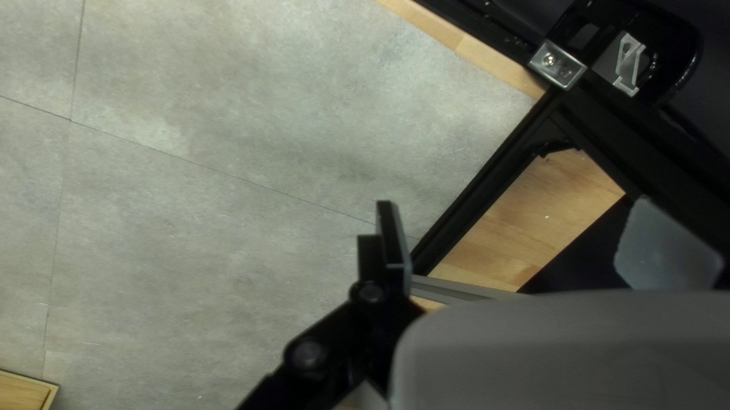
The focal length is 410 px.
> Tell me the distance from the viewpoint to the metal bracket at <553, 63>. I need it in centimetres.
29.2 cm
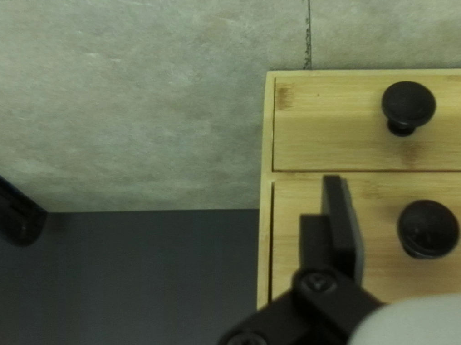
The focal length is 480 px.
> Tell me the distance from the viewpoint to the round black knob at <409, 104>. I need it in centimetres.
24.6 cm
